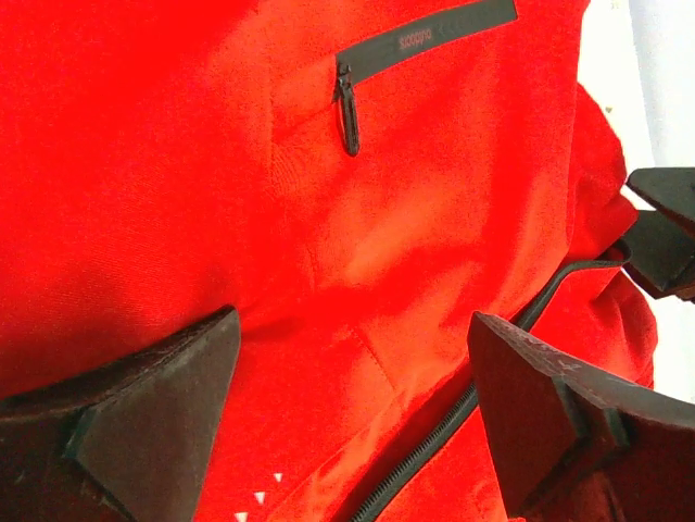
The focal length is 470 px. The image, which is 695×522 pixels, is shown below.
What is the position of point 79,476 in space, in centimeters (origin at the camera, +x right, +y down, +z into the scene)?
(-4.1, 3.3, 7.1)

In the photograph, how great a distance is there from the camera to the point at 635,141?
0.45 meters

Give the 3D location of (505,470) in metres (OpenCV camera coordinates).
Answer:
(0.039, 0.052, 0.114)

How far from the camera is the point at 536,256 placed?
0.859 ft

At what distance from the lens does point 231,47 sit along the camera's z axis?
0.14m

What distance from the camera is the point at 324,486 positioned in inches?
6.43

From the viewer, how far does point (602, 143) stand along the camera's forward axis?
0.32 metres

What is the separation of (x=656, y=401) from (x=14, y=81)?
144 mm

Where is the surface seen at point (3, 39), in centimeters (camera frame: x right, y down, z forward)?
(-7.5, -4.8, 10.2)

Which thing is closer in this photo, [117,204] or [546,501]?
[546,501]

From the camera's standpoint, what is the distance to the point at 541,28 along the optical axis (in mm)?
286

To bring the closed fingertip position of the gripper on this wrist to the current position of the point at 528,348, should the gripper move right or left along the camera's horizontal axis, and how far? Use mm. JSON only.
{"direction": "right", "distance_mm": 43}

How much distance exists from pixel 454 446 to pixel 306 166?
0.453 ft

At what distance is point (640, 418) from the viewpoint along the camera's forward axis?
2.55 inches

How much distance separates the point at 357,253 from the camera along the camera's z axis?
0.18m

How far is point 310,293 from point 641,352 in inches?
12.06

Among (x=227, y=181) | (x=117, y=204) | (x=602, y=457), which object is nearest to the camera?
(x=602, y=457)

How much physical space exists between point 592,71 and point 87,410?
1.426 feet

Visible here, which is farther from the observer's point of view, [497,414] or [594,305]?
[594,305]

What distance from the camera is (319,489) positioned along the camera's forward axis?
0.16 meters

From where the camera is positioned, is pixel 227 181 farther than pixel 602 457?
Yes

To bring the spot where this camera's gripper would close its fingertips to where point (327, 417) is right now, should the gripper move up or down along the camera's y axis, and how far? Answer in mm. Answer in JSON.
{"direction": "down", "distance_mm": 33}

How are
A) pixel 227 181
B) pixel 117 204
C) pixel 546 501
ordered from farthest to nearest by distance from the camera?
1. pixel 227 181
2. pixel 117 204
3. pixel 546 501

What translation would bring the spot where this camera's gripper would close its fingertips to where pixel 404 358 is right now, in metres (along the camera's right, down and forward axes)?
(0.023, 0.020, 0.042)

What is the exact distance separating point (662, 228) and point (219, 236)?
33.4 cm

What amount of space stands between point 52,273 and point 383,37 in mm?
157

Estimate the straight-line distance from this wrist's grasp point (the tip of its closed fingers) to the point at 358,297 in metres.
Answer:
0.03
